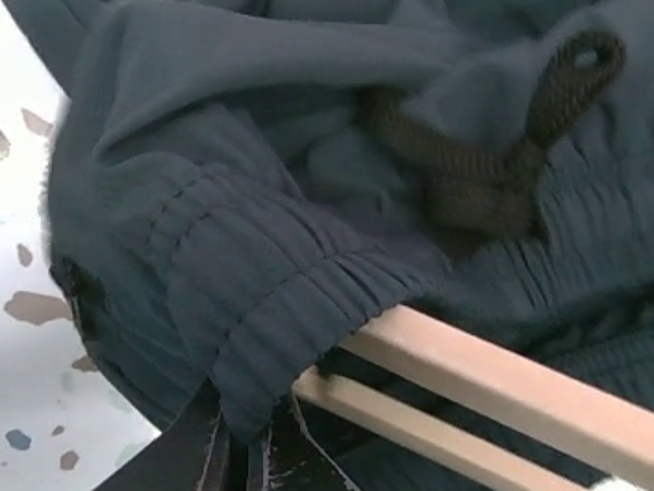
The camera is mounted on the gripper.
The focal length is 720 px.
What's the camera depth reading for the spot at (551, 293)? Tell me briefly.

Roughly 20.1 cm.

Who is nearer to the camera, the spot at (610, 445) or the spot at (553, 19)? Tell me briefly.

It's the spot at (610, 445).

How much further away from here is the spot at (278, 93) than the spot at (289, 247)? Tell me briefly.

Estimated 6.3 cm.

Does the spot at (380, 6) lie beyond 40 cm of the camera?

No.

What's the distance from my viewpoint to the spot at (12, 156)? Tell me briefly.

The spot at (12, 156) sits about 26.0 cm away.

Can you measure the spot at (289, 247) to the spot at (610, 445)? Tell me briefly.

Roughly 6.3 cm in a straight line.

